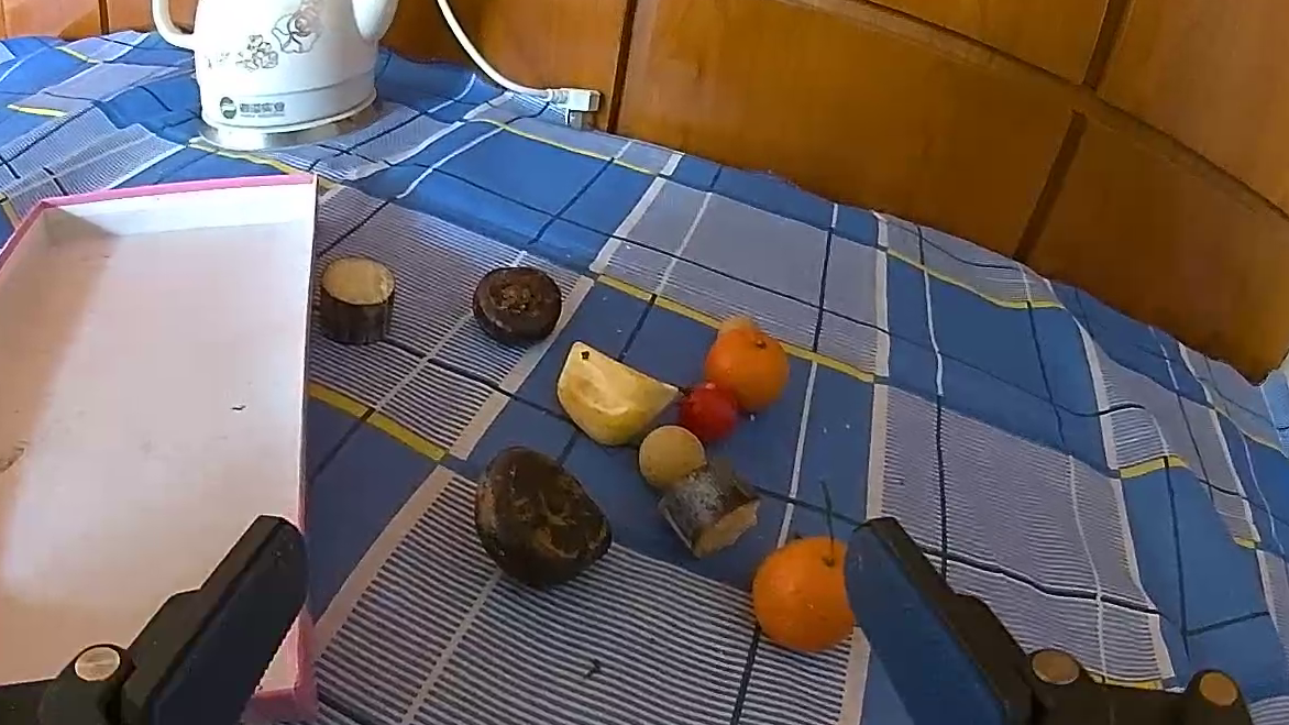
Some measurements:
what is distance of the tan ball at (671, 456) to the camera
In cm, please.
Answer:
26.0 cm.
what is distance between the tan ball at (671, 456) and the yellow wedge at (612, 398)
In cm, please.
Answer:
3.3 cm.
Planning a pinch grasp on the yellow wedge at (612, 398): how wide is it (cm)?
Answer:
4.6 cm.
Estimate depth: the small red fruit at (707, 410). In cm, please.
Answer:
28.6 cm.
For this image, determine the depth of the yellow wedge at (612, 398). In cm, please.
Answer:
27.1 cm.
